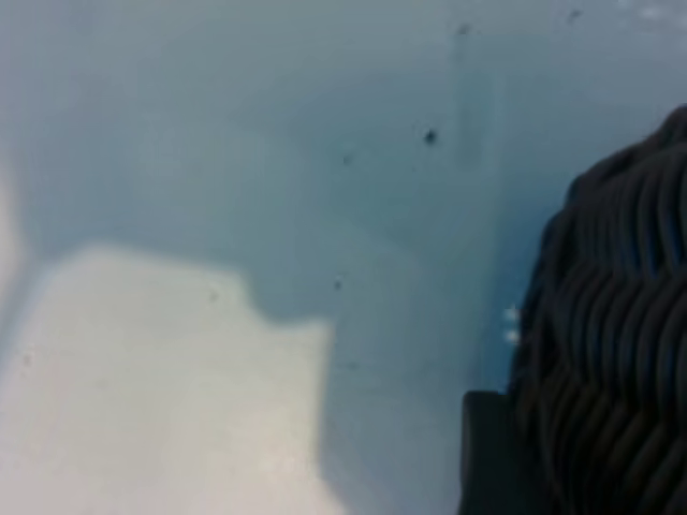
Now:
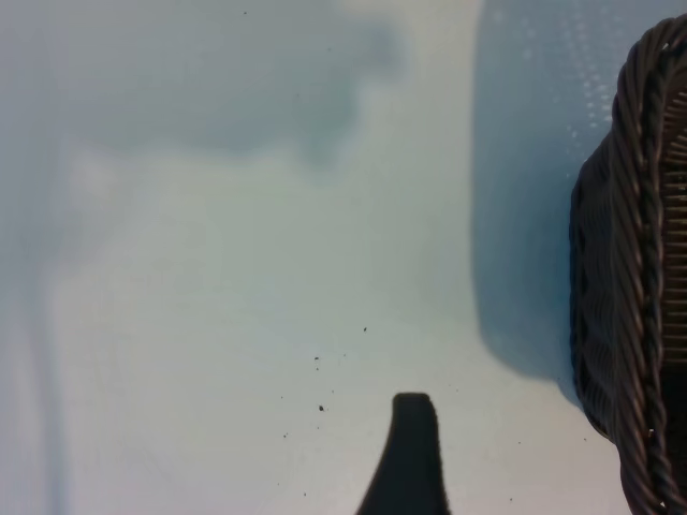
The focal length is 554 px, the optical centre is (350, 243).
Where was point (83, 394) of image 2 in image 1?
out of view
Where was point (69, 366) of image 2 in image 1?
out of view
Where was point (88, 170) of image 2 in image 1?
out of view
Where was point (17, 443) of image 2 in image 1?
out of view
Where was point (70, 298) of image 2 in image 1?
out of view
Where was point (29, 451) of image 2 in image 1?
out of view
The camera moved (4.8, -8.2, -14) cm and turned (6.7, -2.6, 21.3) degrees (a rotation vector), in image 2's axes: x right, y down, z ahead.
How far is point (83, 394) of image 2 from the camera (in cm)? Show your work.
Same point in image 1: out of view, so can't triangulate
Depth ≈ 20.3 cm
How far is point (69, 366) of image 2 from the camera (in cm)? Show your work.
Same point in image 1: out of view, so can't triangulate
Depth ≈ 20.3 cm
